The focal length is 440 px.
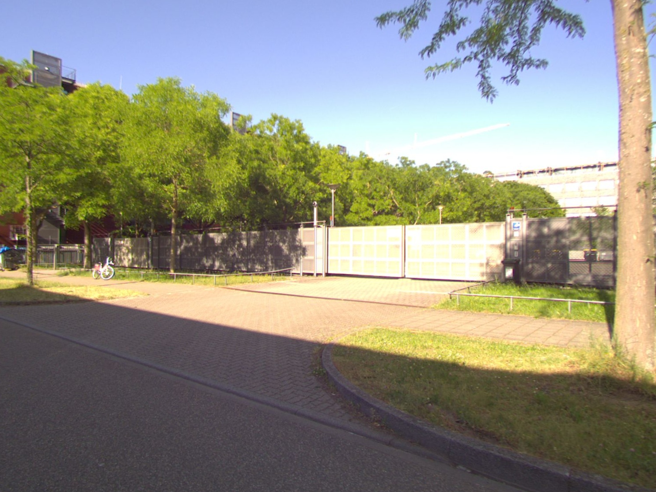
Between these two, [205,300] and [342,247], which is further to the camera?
[342,247]

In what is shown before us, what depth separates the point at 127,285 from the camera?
1603 cm

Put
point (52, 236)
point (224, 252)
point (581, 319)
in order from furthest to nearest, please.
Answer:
point (52, 236) > point (224, 252) > point (581, 319)

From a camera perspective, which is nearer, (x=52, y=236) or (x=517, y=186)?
(x=52, y=236)

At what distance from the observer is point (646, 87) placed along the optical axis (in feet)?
13.9

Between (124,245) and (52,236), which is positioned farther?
(52,236)

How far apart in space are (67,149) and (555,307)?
15.3 m

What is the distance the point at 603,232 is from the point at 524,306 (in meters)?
6.05

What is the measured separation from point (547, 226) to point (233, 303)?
1032 cm

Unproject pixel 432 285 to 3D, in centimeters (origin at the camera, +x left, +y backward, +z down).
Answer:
(-346, -1486, 126)

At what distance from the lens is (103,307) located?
10.5 m

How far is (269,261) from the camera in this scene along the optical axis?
22148 mm

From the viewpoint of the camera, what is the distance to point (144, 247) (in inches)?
1175

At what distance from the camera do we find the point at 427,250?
1726cm

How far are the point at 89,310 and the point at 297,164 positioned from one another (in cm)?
1406

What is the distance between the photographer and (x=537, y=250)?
1477cm

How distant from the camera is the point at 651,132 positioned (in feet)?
13.8

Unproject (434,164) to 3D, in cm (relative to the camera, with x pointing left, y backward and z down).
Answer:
(-979, -4135, -730)

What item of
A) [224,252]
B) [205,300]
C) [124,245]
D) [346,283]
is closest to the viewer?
[205,300]

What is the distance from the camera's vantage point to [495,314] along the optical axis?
9.02 meters

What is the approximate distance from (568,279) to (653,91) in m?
11.2

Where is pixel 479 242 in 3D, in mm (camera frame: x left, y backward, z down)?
(-5376, -16040, -116)

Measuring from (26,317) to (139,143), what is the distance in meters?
8.37
